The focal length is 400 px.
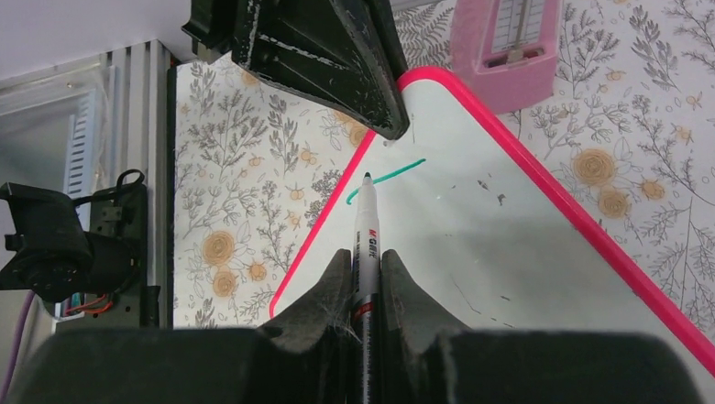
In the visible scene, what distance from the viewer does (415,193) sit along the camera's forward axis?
20.0 centimetres

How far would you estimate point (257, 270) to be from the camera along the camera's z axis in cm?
42.8

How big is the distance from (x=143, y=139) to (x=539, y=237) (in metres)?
0.50

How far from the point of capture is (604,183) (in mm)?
381

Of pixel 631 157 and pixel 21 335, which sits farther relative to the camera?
pixel 21 335

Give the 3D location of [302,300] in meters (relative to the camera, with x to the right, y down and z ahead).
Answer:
(-0.013, 0.023, 0.094)

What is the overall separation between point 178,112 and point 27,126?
23.3 centimetres

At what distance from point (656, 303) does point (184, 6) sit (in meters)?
0.58

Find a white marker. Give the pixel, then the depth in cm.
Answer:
(366, 232), 15.0 cm

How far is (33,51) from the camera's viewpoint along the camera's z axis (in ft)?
1.83

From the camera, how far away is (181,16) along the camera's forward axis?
20.74 inches

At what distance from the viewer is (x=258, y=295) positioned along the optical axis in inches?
16.51

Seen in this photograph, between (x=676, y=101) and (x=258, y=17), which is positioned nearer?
(x=258, y=17)

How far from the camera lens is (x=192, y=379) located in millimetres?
31

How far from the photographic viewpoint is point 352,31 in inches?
6.61

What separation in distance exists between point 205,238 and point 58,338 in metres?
0.44

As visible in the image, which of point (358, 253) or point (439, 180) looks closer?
point (358, 253)

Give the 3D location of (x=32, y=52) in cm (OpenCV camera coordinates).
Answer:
(-44.8, -20.6, 55.9)
